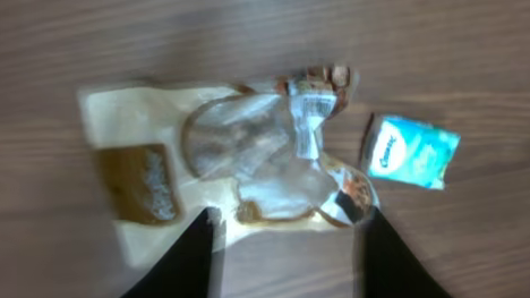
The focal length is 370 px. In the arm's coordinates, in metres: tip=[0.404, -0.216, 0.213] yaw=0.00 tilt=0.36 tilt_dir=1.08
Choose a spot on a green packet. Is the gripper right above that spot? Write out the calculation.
Green packet: at (410, 147)
Spot straight below the gripper: (224, 102)
Offset right in the picture: about 0.155 m
Offset up in the picture: about -0.037 m
Picture right, in the arm's axes = (cos(yaw), sin(yaw)) = (cos(0.00), sin(0.00)) = (1.000, 0.000)
Picture up, in the arm's axes = (-sin(yaw), cos(yaw)) = (0.000, 1.000)
Move = offset right * picture right + offset up * picture up = 0.155 * (1.000, 0.000) + (-0.037) * (0.000, 1.000) = (0.155, -0.037) m
Target = tip + move = (0.404, -0.216) + (0.155, -0.037) = (0.559, -0.253) m
Length of the move = sqrt(0.155^2 + (-0.037)^2) = 0.159 m
Lined up (within 0.02 m)? 0.159 >= 0.02, so no
